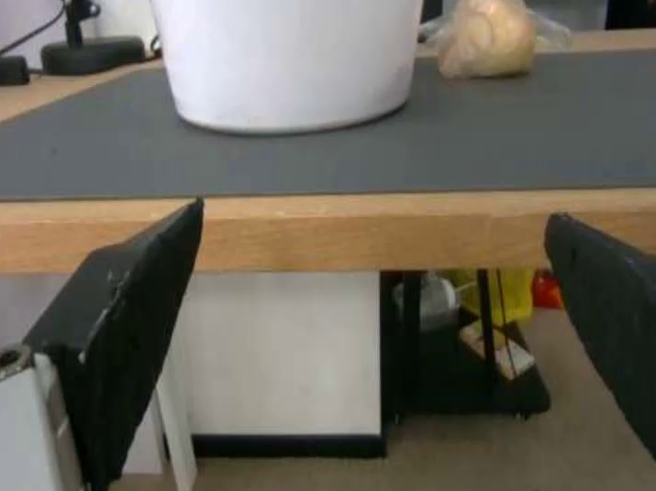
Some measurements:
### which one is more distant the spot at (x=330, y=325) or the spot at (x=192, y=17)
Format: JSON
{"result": "spot at (x=330, y=325)"}

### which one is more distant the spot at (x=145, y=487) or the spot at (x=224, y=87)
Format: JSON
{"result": "spot at (x=145, y=487)"}

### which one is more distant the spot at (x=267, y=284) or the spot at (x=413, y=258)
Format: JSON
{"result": "spot at (x=267, y=284)"}

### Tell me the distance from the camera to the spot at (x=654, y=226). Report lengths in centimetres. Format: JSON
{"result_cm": 19.9}

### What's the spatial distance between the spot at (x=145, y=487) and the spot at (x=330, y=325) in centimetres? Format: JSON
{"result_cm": 55.9}

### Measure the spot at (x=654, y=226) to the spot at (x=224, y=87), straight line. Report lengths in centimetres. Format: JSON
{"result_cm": 24.9}

